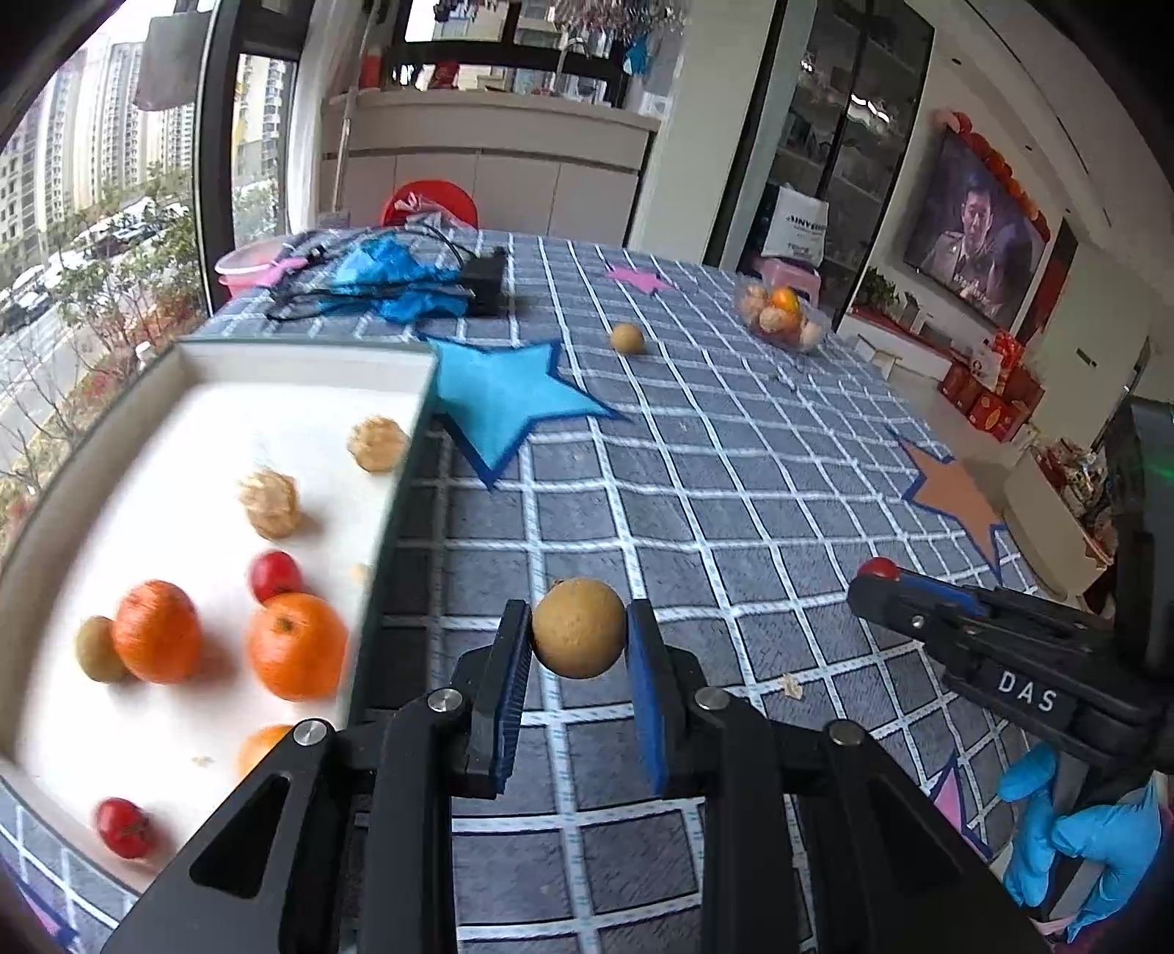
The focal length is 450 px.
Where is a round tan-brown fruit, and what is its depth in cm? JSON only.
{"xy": [577, 624], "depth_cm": 10.5}
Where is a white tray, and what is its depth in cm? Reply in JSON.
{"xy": [307, 398], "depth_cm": 23.7}
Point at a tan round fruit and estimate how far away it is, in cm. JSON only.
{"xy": [625, 336], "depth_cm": 34.1}
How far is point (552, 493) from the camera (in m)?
0.227
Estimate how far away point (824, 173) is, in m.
1.436
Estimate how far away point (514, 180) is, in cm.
125.2
